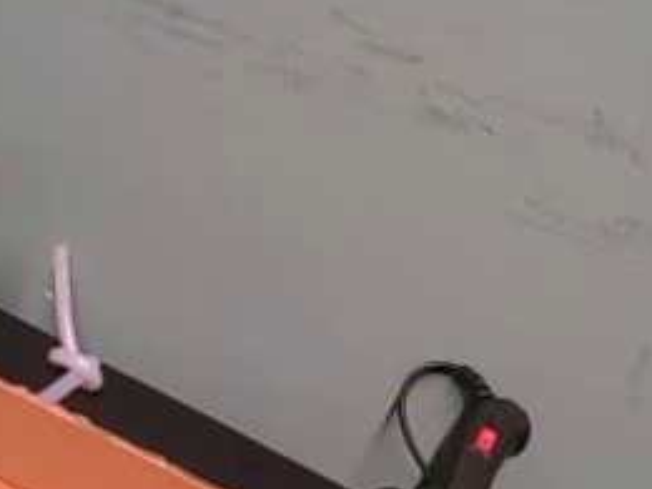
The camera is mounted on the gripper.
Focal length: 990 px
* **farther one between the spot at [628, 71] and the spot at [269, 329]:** The spot at [269, 329].
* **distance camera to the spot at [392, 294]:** 16 inches.
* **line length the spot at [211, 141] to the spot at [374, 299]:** 4 inches.
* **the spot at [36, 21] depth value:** 17 inches.
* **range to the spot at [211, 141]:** 17 inches.
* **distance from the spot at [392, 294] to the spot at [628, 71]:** 5 inches.
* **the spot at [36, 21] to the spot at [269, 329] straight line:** 7 inches.
